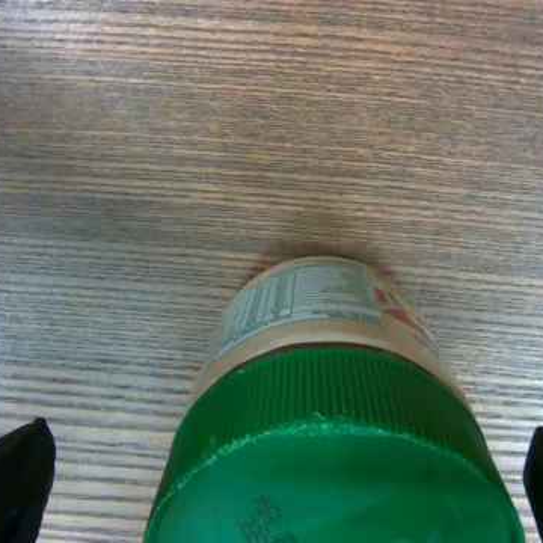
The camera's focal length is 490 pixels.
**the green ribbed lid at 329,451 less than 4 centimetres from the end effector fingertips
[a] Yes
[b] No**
[a]

